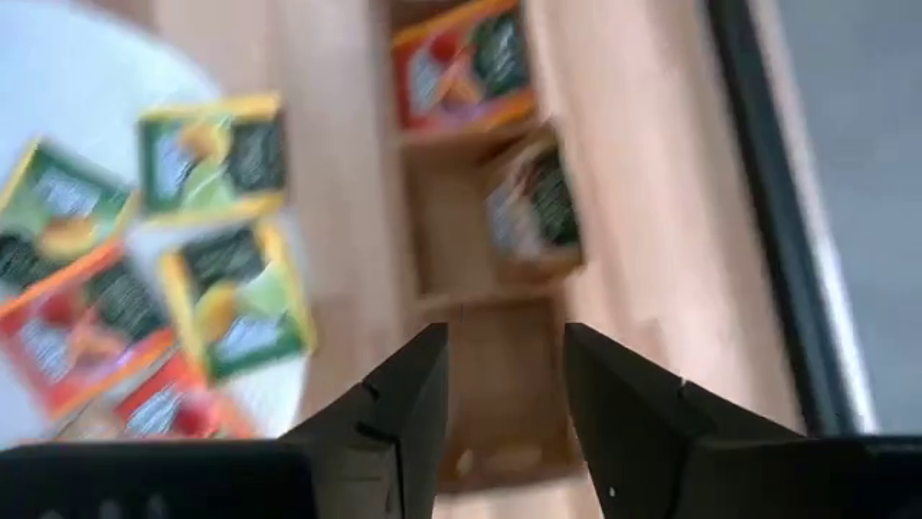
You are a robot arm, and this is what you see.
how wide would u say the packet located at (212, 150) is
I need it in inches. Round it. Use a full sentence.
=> To grasp the packet located at (212, 150), the gripper must open about 3 in.
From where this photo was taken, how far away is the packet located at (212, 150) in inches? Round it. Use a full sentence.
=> The distance between the lens and the packet located at (212, 150) is 10 in.
